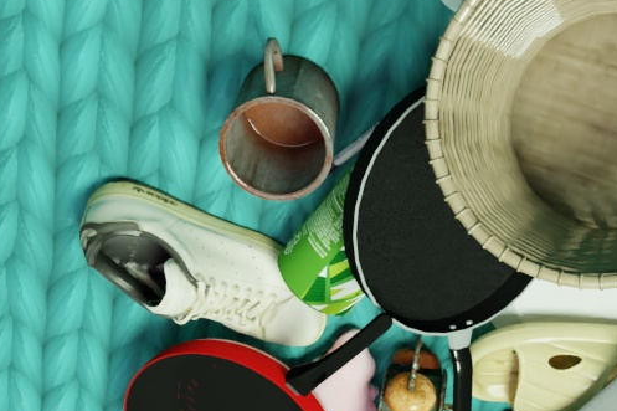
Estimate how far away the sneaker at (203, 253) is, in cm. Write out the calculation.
Edges: (81, 220), (327, 324)
Real span across the view ~ 23.8 cm
Span in pixels = sqrt((327 - 81)**2 + (324 - 220)**2) = 267 px
Focal length ~ 1140 px
Distance = focal length * real span / span in pixels = 1140 * 23.8 / 267 = 101.6 cm
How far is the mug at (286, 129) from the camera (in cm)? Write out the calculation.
Edges: (322, 67), (249, 193)
Real span across the view ~ 11.9 cm
Span in pixels = sqrt((322 - 249)**2 + (193 - 67)**2) = 146 px
Distance = focal length * real span / span in pixels = 1140 * 11.9 / 146 = 92.9 cm
